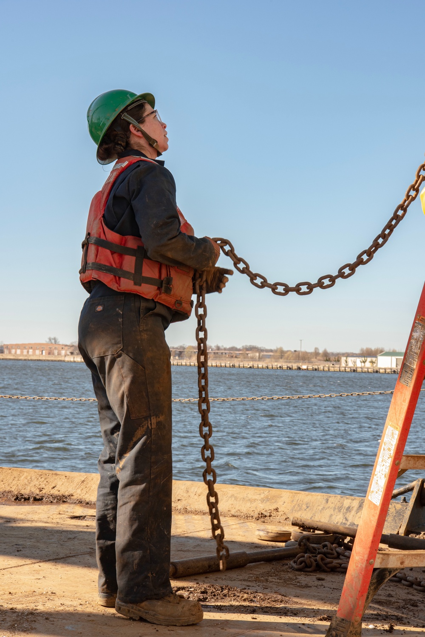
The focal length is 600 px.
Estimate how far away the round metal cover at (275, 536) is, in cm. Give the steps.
Edges: (255, 533), (291, 536)
Physical size ≈ 27.8 cm
Size in the image = √((291 − 255)² + (536 − 533)²) = 36 px
Distance = focal length × physical size ÷ size in the image = 600 × 27.8 ÷ 36 = 463.3 cm
